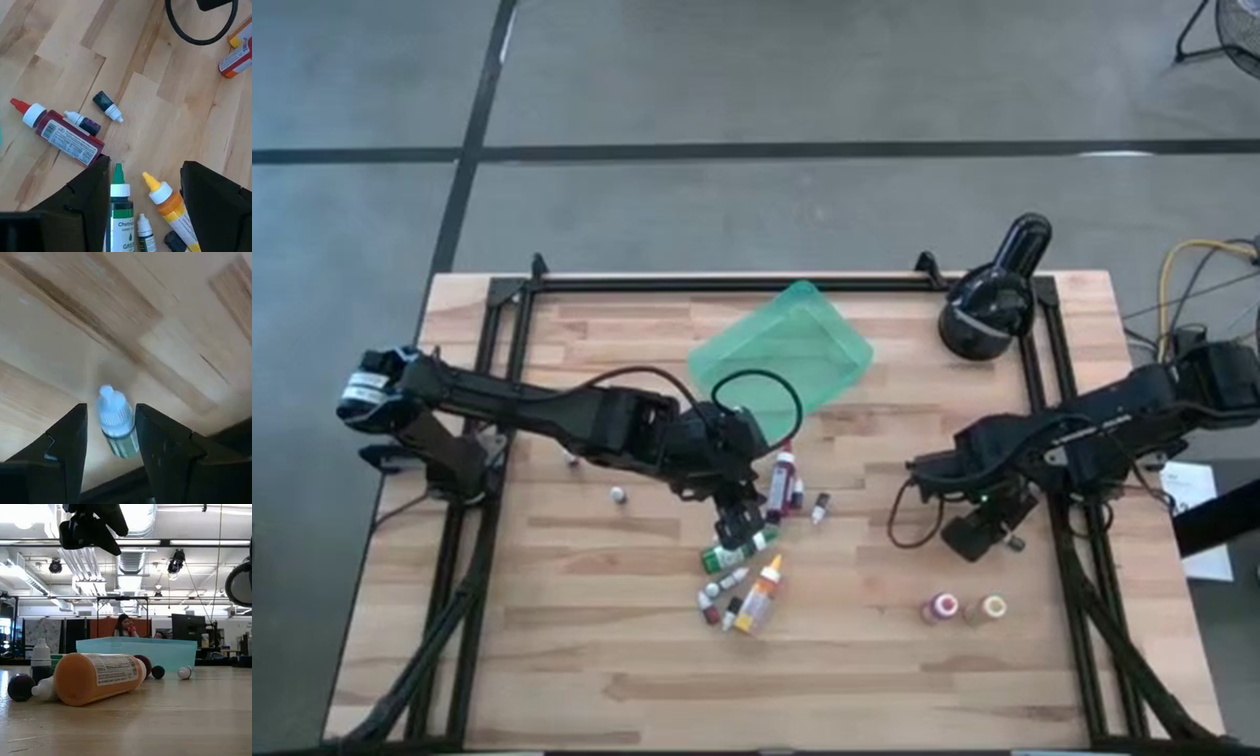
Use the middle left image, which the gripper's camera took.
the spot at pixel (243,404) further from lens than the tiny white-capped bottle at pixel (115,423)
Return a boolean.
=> True
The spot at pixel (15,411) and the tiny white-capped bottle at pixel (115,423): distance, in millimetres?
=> 56
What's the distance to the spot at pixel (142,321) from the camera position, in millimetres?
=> 89
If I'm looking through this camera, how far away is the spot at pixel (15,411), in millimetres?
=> 119
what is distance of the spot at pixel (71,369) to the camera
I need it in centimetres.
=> 10.2
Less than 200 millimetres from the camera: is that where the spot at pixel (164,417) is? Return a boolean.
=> True
